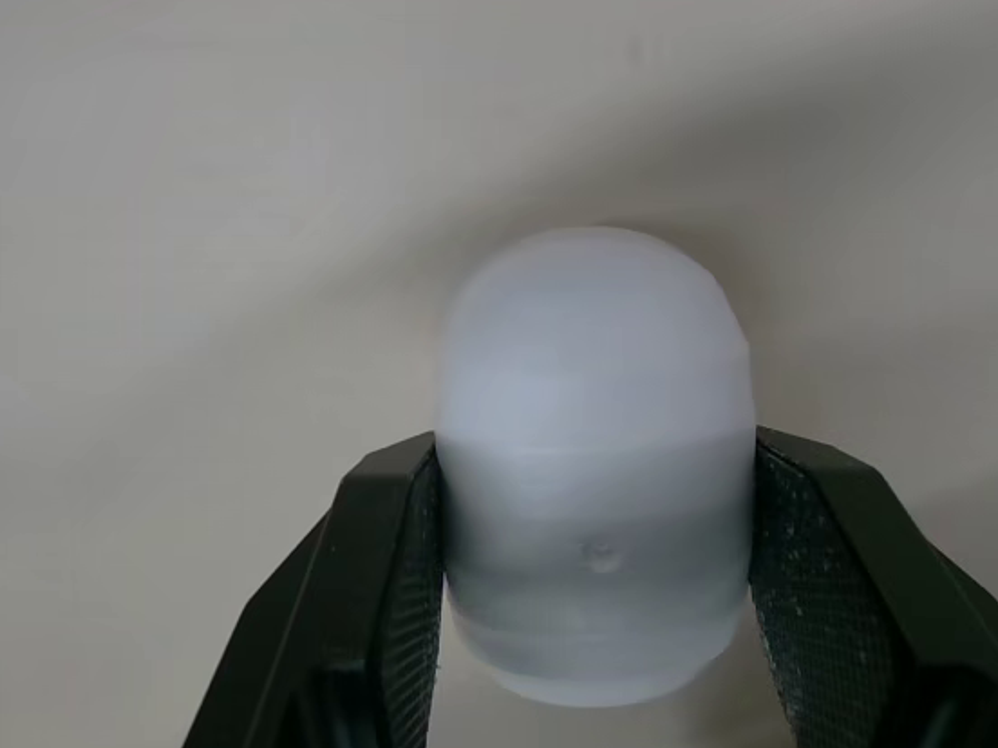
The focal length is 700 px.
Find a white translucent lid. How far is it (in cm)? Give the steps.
Position in the image: (597, 439)
Edge pixels: (442, 467), (751, 467)
Size in pixels = 751 − 442 = 309 px
Actual size ≈ 3.7 cm
Distance = focal length × actual size ÷ size in pixels = 700 × 3.7 ÷ 309 = 8.4 cm
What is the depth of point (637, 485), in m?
0.079
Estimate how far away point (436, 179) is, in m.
0.107
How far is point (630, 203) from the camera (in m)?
0.106
